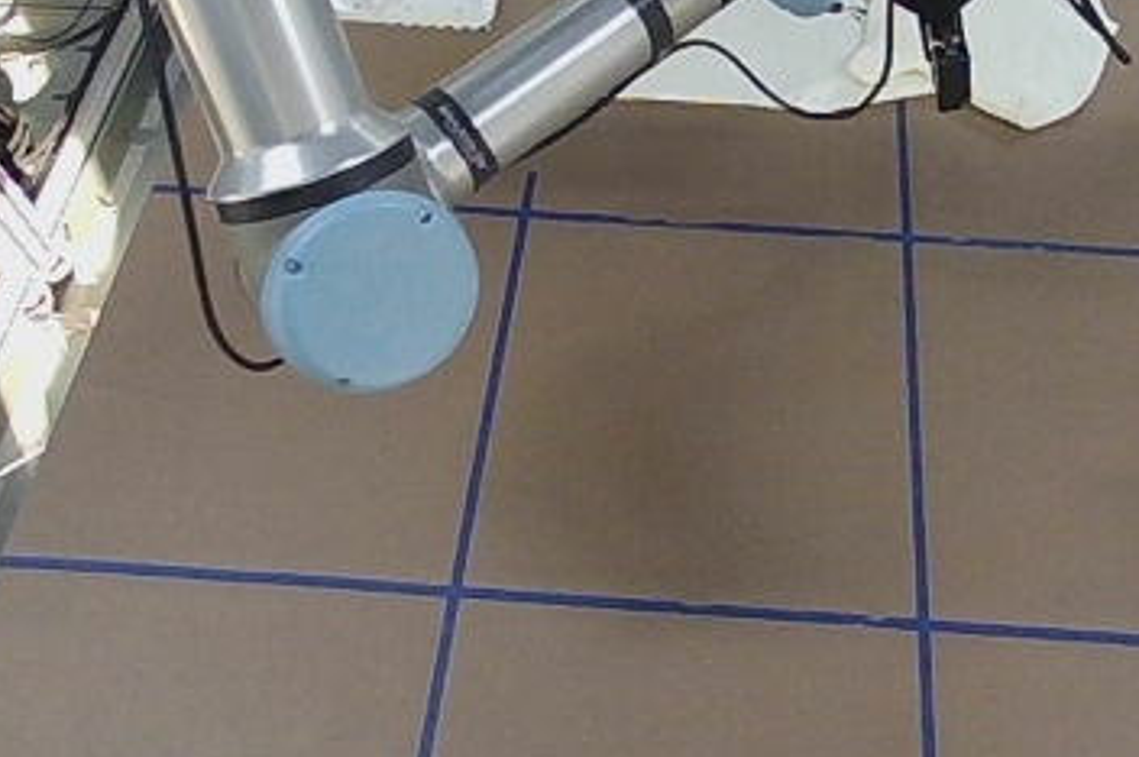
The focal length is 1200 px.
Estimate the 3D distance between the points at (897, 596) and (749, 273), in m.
0.354
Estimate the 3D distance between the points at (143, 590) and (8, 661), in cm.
11.4
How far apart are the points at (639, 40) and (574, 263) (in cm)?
39.5
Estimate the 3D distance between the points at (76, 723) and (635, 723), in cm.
44.9
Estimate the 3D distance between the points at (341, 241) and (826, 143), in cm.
77.0
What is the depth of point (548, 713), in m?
0.963
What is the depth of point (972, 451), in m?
1.099
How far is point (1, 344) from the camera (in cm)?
201.2
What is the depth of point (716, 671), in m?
0.984
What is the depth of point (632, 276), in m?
1.208
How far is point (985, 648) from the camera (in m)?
0.995
